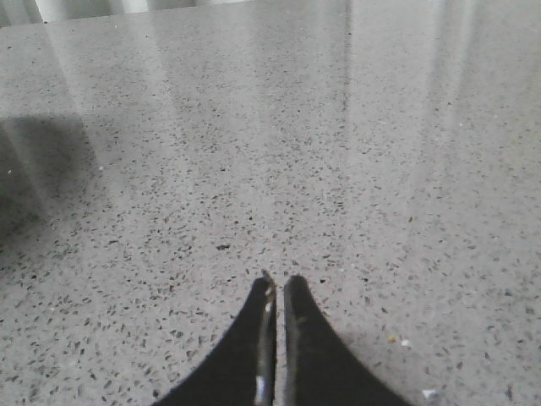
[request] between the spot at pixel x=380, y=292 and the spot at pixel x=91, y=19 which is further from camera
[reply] spot at pixel x=91, y=19
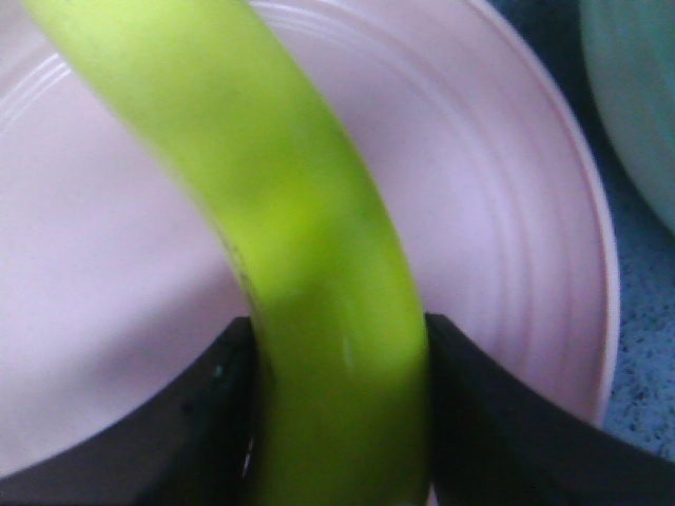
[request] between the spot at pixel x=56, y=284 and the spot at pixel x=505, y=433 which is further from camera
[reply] spot at pixel x=56, y=284
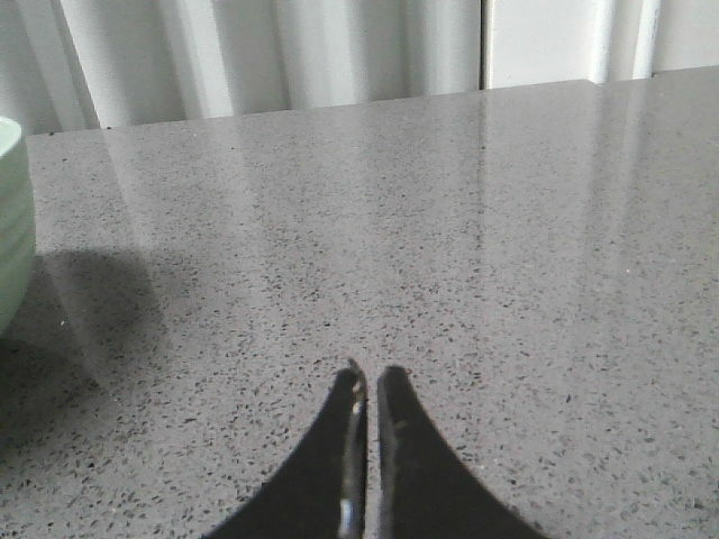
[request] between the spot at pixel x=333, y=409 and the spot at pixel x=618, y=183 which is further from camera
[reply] spot at pixel x=618, y=183
